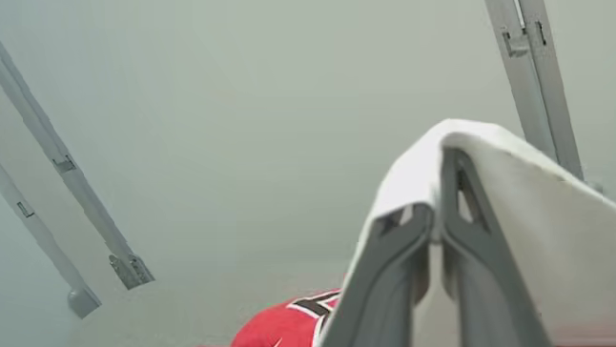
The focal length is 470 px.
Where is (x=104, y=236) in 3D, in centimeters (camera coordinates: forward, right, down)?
(115.2, -42.9, 13.2)

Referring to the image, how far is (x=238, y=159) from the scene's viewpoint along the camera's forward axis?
889 mm

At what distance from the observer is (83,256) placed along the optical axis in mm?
1122

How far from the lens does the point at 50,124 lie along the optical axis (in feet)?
3.544

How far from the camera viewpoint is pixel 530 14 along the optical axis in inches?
21.25

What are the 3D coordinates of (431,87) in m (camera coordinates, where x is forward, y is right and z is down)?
(0.645, 0.173, -0.122)

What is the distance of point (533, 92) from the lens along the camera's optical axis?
0.581m

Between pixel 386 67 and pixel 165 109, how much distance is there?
0.438 metres

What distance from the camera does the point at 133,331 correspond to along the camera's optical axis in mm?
547

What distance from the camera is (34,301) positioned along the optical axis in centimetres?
104.0

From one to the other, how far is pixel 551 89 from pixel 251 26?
1.499 ft

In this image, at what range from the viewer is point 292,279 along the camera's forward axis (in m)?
0.511

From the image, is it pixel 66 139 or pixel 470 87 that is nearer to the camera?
pixel 470 87

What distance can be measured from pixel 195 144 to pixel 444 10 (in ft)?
1.737

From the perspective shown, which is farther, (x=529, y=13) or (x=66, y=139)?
(x=66, y=139)

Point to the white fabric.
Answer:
(572, 241)

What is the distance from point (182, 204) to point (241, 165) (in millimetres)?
192

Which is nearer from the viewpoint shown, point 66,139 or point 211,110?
point 211,110
